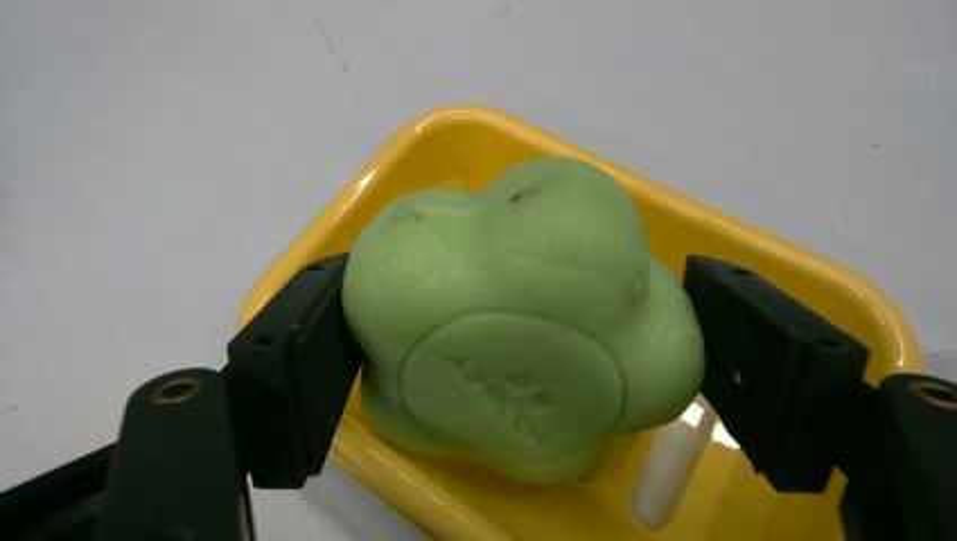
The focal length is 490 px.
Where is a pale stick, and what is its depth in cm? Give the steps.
Position in the image: (664, 474)
Edges: (651, 452), (691, 472)
Span in pixels = sqrt((691 - 651)^2 + (472 - 452)^2) = 45 px
Real span: about 1.0 cm
Depth = focal length * real span / span in pixels = 490 * 1.0 / 45 = 10.9 cm
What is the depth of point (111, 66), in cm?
20.3
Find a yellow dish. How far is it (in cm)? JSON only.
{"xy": [452, 140], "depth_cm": 13.5}
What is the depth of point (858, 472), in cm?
6.3
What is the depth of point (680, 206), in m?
0.12
